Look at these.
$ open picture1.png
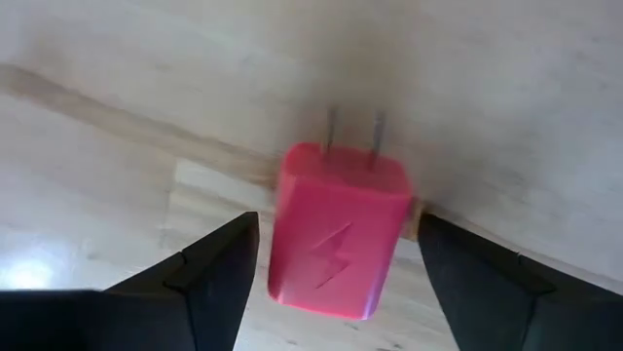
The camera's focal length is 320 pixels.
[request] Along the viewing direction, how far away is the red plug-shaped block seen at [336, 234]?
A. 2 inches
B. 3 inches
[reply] B. 3 inches
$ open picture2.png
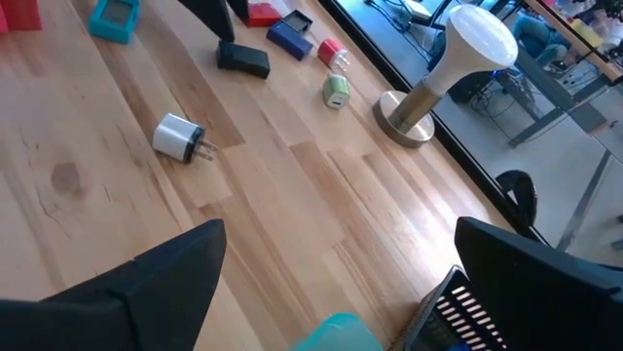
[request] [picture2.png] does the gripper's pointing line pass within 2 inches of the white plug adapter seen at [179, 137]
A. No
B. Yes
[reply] A. No
